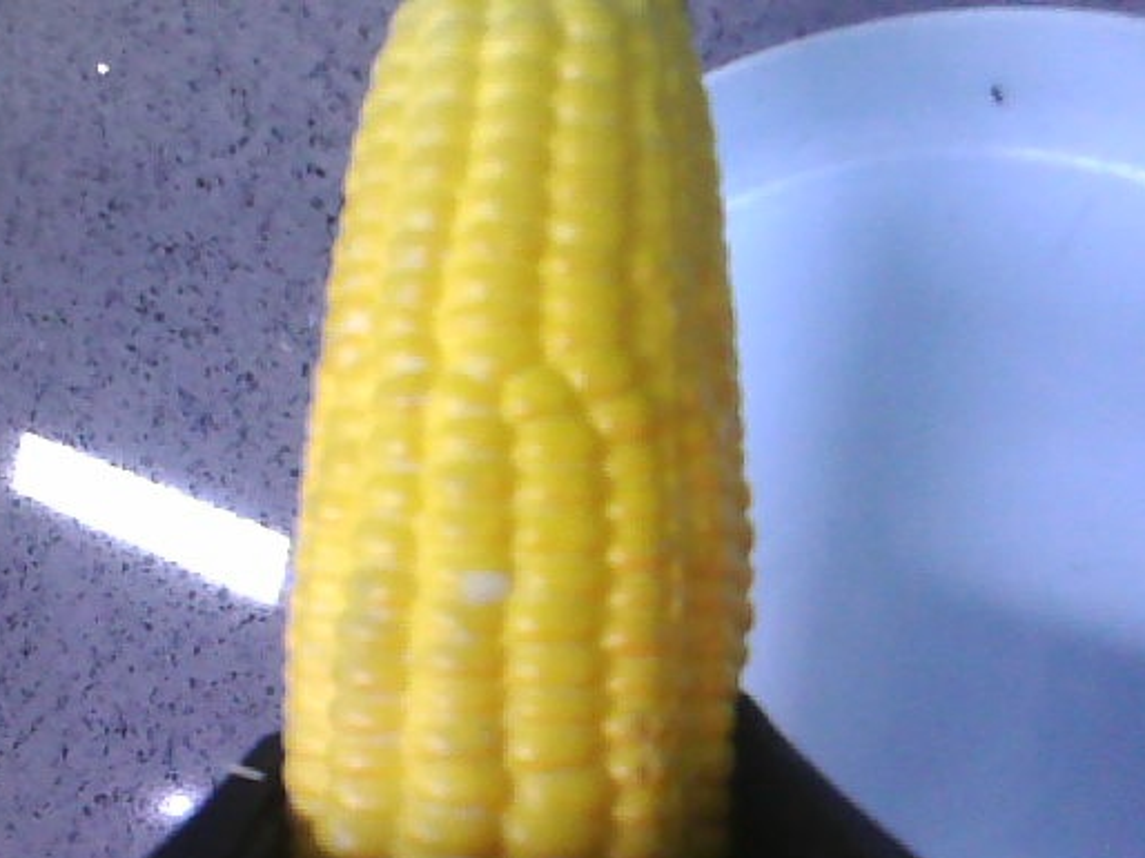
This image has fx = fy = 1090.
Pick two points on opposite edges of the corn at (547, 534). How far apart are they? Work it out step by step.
Real size ≈ 4.2 cm
Edges: (299, 534), (749, 534)
Apparent size = 749 - 299 = 450 px
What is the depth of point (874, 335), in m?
0.174
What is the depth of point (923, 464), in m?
0.167
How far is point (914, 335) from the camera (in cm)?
17.0
